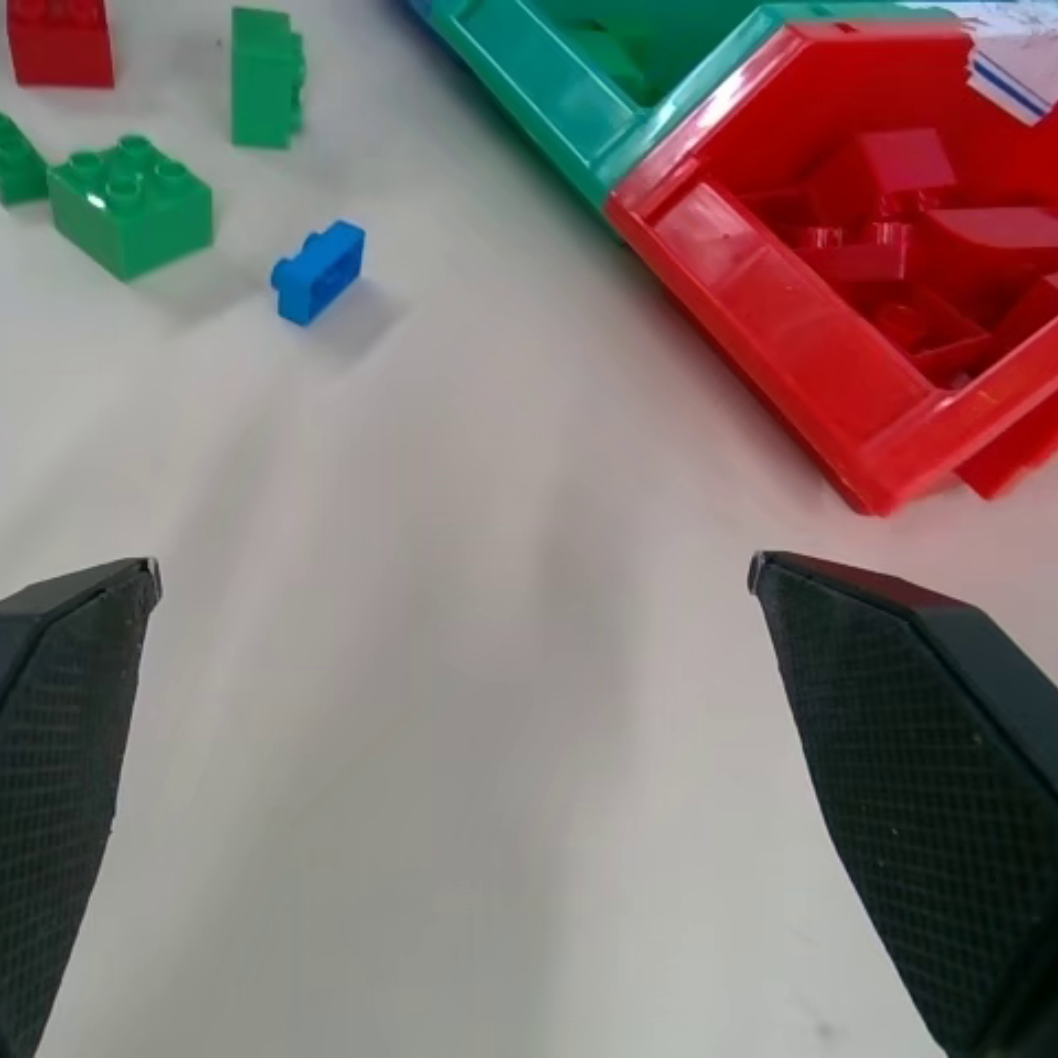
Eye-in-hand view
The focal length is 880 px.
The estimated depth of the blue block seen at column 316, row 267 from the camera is 232mm.
